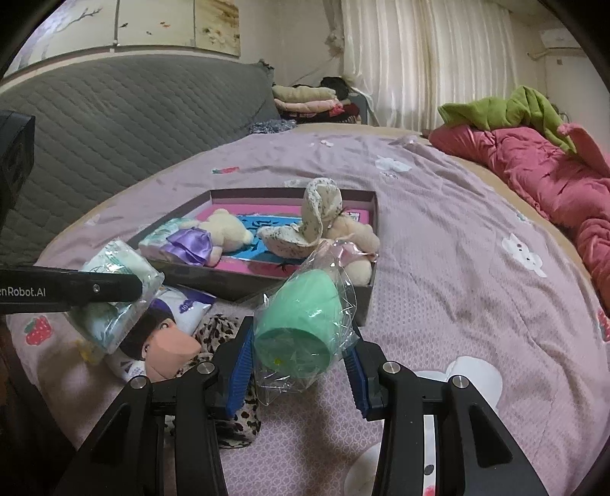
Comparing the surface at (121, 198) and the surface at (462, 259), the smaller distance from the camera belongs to the surface at (462, 259).
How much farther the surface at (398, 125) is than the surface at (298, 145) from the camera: 152 cm.
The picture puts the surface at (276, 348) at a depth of 10 cm.
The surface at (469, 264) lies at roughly 22 cm from the camera.
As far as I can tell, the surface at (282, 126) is 134 cm from the camera.
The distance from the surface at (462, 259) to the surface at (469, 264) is 1 cm.
